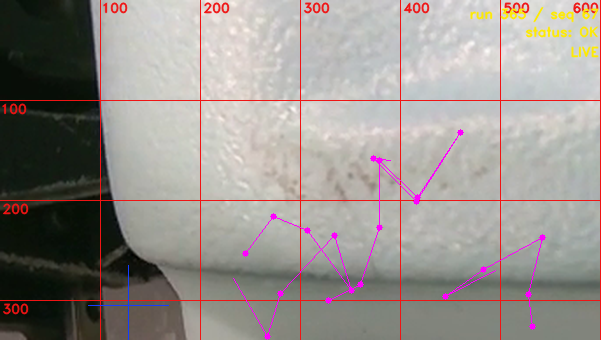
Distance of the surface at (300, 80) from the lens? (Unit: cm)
6.8

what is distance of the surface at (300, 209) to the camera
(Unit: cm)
6.7

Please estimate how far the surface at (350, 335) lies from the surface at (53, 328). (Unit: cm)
13.8

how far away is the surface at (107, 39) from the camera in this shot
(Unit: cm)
8.3

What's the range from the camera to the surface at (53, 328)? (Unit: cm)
19.0

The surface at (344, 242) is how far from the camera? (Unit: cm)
6.6

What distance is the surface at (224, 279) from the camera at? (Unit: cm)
7.4

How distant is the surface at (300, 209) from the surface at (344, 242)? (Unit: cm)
0.5

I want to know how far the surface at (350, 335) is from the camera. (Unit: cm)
7.0

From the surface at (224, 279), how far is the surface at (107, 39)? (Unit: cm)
2.8

